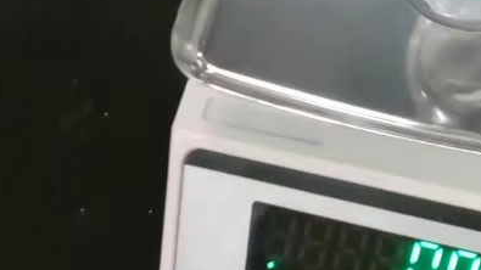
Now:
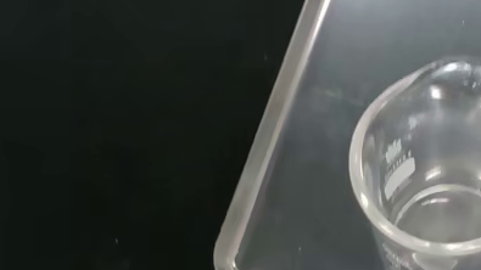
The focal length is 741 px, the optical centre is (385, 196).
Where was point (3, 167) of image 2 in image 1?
out of view
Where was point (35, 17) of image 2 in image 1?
out of view
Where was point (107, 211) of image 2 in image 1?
[61, 48]
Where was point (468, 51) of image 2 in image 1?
out of view
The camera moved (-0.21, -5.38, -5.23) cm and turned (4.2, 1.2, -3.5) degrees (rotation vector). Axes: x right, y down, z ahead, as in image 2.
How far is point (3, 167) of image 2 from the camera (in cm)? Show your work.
In image 1: out of view, so can't triangulate
Estimated depth ~ 37.5 cm
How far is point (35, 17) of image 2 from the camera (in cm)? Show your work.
In image 1: out of view, so can't triangulate
Estimated depth ~ 40.1 cm
